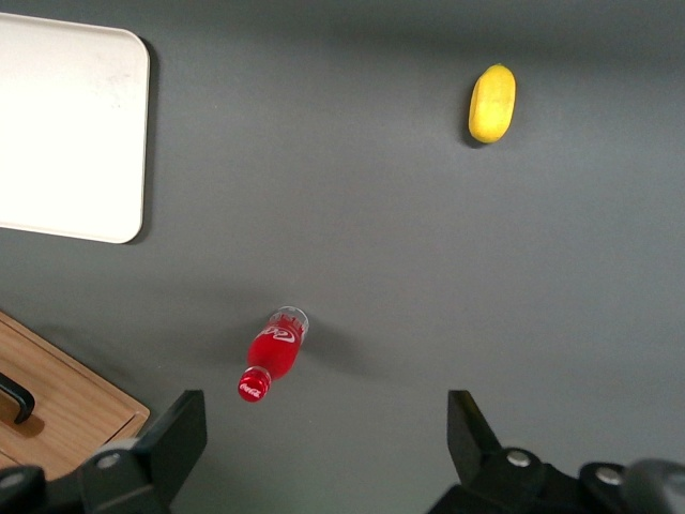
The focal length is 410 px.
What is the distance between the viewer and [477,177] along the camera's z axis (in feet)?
1.744

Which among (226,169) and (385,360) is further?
(385,360)

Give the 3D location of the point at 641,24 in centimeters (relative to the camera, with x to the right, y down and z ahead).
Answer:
(35.7, -28.3, 49.6)

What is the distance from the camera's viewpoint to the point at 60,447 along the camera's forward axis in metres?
0.469

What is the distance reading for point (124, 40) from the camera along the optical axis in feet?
1.694

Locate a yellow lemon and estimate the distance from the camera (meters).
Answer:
[491, 102], 0.471 meters

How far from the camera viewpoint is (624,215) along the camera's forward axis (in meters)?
0.534

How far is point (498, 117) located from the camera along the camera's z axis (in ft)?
1.548

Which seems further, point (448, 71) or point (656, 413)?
point (656, 413)

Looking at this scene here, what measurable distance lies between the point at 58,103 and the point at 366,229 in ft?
1.427

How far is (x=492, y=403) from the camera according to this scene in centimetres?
58.3

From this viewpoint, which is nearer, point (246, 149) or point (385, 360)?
point (246, 149)

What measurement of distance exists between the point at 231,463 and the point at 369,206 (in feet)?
1.419

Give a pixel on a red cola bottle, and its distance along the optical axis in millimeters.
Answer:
(273, 354), 435 millimeters

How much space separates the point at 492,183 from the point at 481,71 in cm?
14.0

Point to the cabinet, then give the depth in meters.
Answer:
(76, 397), 0.538 meters

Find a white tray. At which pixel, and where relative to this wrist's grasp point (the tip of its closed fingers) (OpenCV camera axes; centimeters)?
(64,130), offset (-36.2, -22.1, 38.3)

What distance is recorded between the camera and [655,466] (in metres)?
0.096

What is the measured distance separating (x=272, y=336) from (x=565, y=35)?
0.504 meters

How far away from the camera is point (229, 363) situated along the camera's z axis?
58.7cm

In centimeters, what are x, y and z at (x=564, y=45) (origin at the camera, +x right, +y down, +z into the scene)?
(26.7, -26.1, 50.2)
